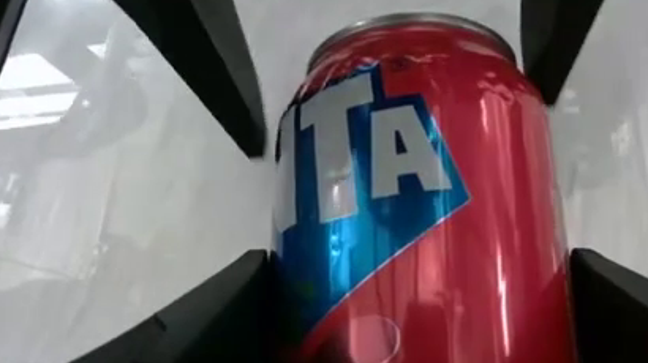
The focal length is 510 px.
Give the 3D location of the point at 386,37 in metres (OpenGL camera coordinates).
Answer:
(0.012, 0.027, -0.097)

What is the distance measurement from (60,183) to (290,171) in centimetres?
11.4

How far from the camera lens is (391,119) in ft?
0.28

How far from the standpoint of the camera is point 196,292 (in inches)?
3.25

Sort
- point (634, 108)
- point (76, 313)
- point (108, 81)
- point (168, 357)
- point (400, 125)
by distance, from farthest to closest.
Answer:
point (108, 81) > point (76, 313) > point (634, 108) > point (400, 125) > point (168, 357)

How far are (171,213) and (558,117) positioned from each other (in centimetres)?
11.9

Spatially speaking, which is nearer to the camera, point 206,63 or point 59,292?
point 206,63

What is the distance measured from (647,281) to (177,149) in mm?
138

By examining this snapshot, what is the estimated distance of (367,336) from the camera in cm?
7.7

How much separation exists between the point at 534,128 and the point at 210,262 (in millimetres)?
101

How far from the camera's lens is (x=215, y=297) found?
79mm

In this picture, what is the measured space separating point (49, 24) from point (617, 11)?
20.0 cm

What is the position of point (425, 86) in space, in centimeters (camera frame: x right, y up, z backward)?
(1.8, 1.7, -8.8)

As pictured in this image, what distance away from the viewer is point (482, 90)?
0.291 feet

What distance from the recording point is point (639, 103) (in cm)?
13.6

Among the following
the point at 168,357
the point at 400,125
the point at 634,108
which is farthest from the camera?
the point at 634,108

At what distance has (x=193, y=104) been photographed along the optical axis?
175 millimetres

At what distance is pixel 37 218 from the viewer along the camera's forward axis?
0.578ft

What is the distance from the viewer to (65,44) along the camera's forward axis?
0.20 metres

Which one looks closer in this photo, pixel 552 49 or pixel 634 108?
pixel 552 49

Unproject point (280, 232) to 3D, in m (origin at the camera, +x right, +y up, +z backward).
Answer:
(-0.008, -0.009, -0.096)

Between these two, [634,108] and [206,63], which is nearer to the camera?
[206,63]
